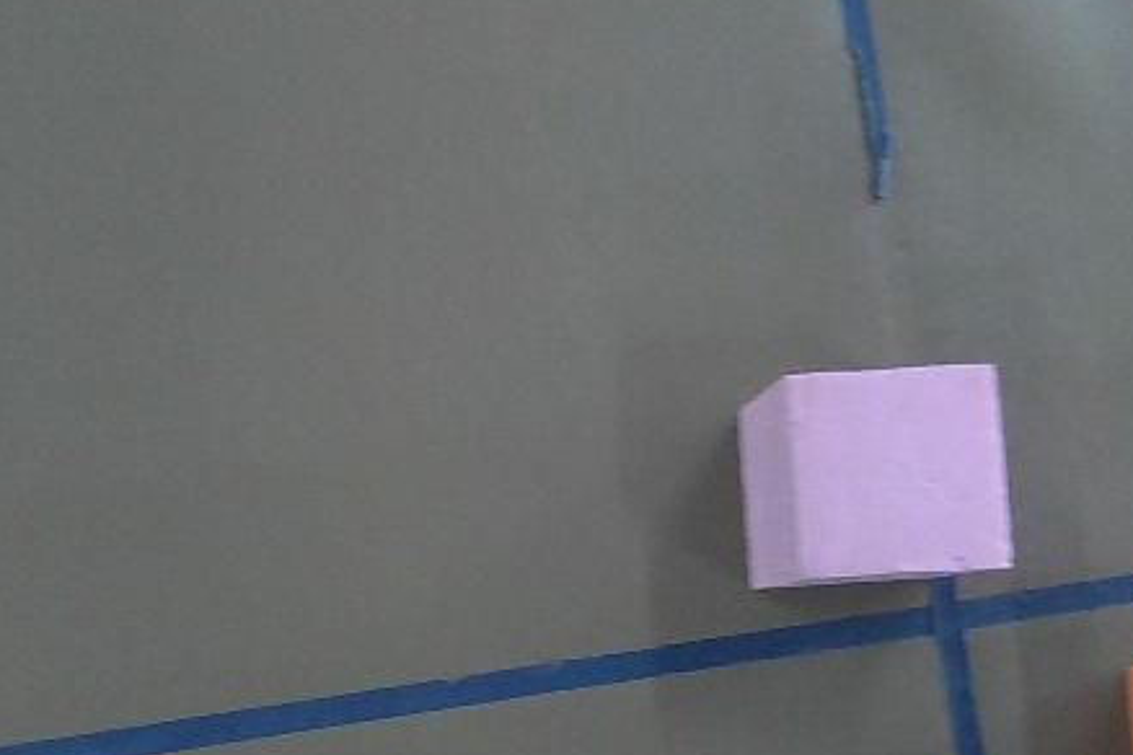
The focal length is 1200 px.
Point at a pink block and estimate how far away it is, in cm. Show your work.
Location: (870, 466)
Opposite edges: (742, 484), (1005, 465)
Apparent size = sqrt((1005 - 742)^2 + (484 - 465)^2) = 264 px
Physical size ≈ 8.0 cm
Distance from the camera = focal length * physical size / apparent size = 1200 * 8.0 / 264 = 36.4 cm
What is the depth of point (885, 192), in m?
0.411
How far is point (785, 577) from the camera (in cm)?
35.4
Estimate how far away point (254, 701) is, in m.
0.379
